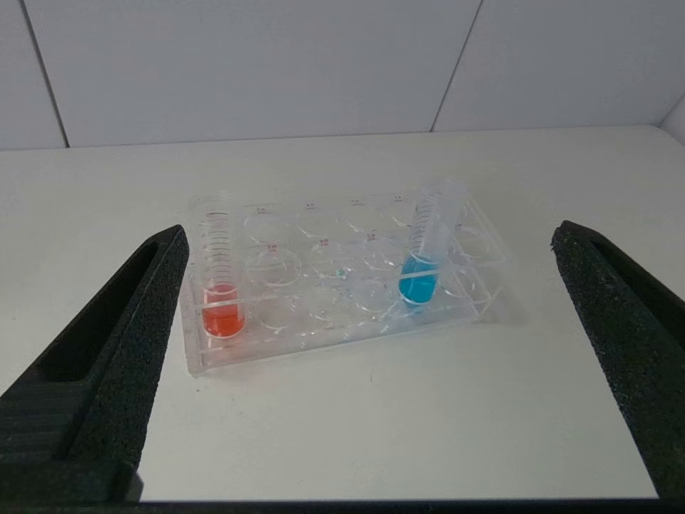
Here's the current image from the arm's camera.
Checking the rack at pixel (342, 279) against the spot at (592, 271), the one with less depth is the spot at (592, 271).
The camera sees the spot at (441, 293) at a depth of 16.5 inches.
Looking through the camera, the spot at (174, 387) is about 12.6 inches away.
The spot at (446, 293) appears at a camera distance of 16.5 inches.
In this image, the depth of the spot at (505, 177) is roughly 21.8 inches.
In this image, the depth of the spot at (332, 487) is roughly 11.7 inches.
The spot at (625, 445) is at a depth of 14.0 inches.
